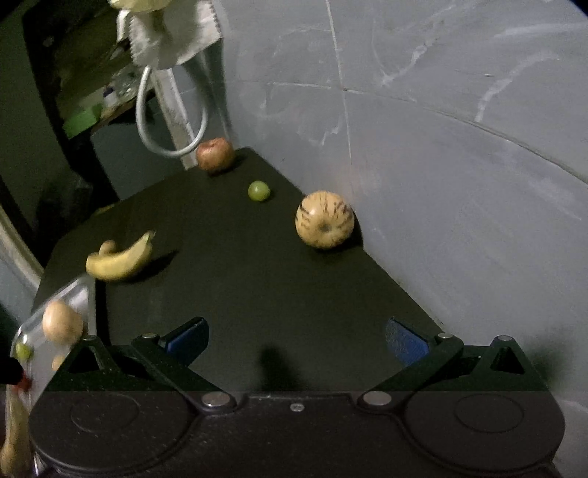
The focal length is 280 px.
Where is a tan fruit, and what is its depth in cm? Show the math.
Position in the image: (325, 221)
Endpoints: (296, 213), (353, 227)
Size in the image = √((353 − 296)² + (227 − 213)²) = 59 px
Real size ≈ 5.2 cm
Distance from the camera = focal length × real size ÷ size in the image = 280 × 5.2 ÷ 59 = 24.7 cm
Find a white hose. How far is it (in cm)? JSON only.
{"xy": [147, 141], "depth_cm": 54.1}
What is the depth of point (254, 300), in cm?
23.7
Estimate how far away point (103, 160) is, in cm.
88.4
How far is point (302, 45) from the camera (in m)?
0.19
